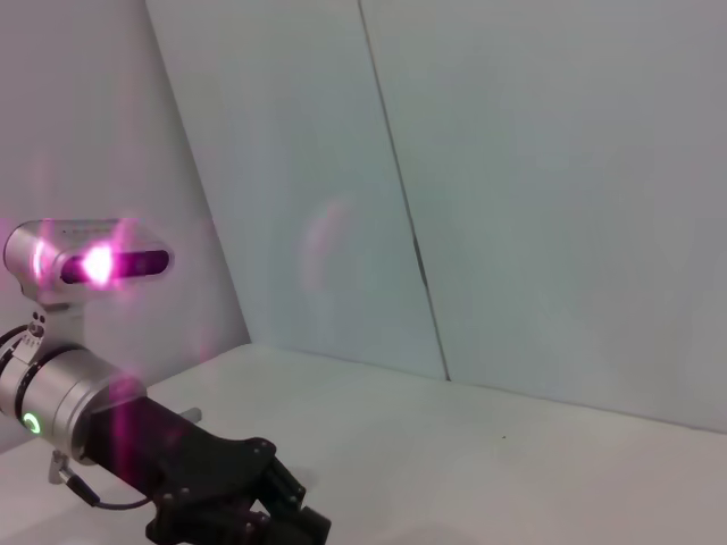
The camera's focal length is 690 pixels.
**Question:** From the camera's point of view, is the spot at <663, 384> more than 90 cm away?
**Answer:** No

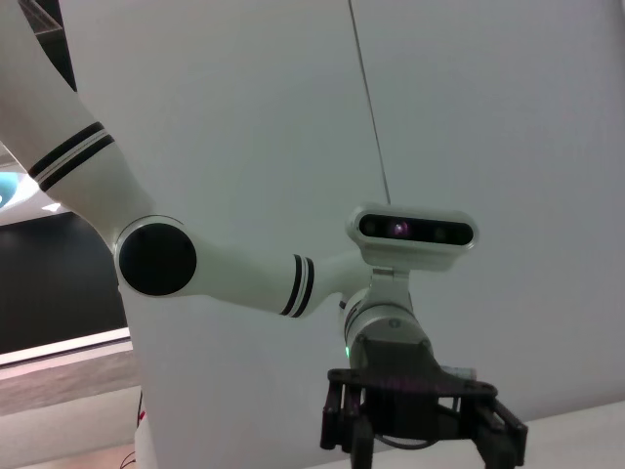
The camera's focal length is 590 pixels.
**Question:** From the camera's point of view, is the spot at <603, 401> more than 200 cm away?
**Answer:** No

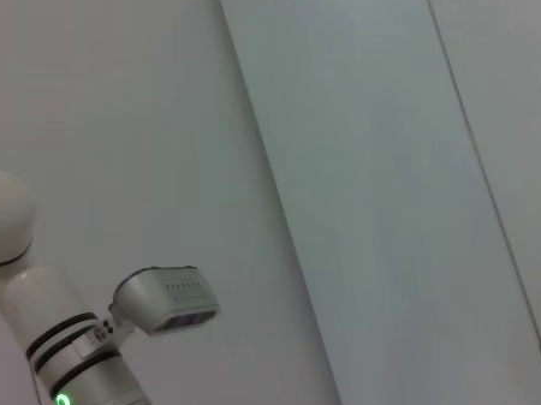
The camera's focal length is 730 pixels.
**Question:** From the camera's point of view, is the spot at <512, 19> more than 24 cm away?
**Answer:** Yes

